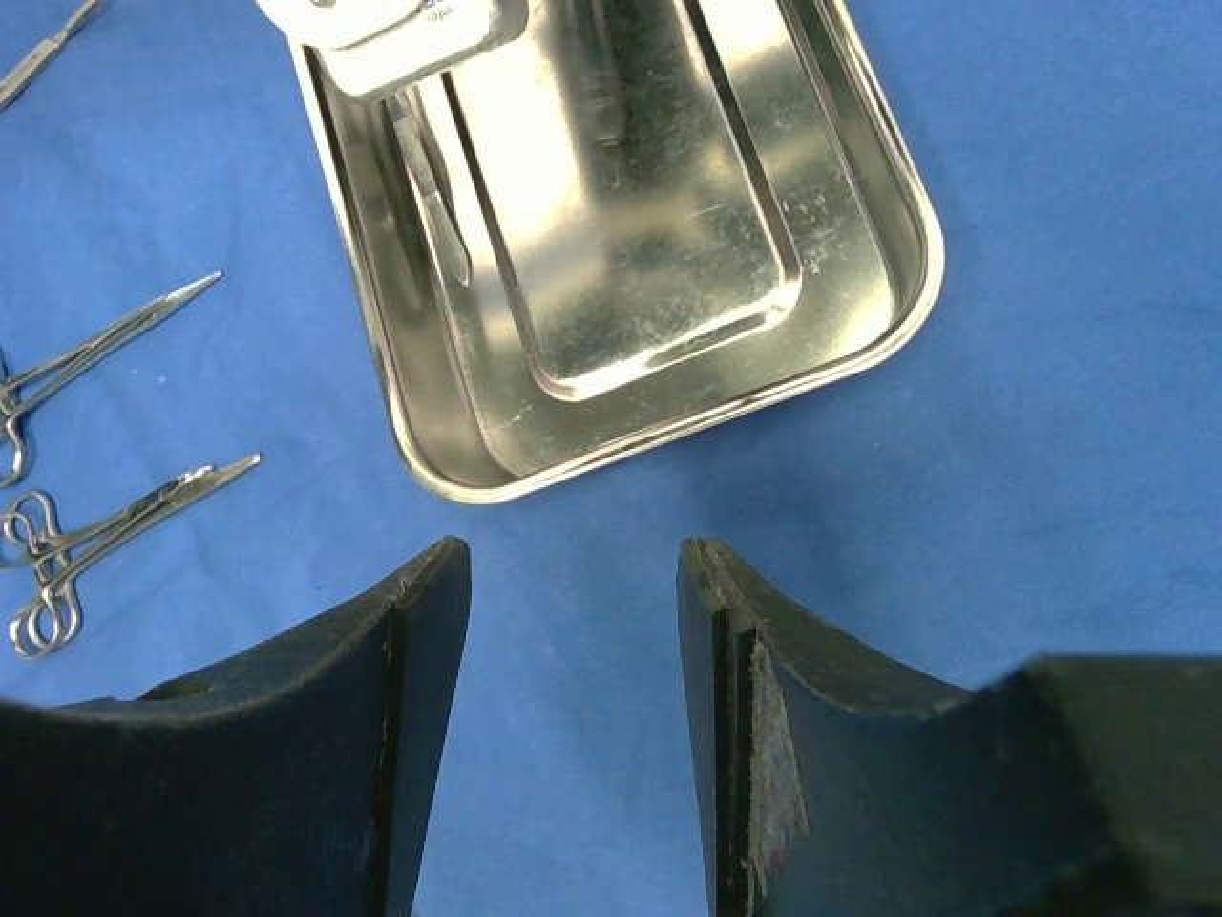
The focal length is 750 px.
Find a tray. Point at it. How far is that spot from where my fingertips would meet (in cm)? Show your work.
Where the fingertips would meet: at (571, 550), depth ≈ 14.9 cm
Tray: at (676, 277), depth ≈ 24.7 cm
Ahead = object depth - fingertip depth = 24.7 - 14.9 = 9.8 cm
Right of the fingertips ≈ 2.9 cm
Down from the fingertips ≈ -7.8 cm
Distance = √(ahead² + right² + down²) = √(9.8² + 2.9² + (-7.8)²) = 12.9 cm
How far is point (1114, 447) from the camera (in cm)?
20.6
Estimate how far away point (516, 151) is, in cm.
26.6
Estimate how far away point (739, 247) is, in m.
0.24
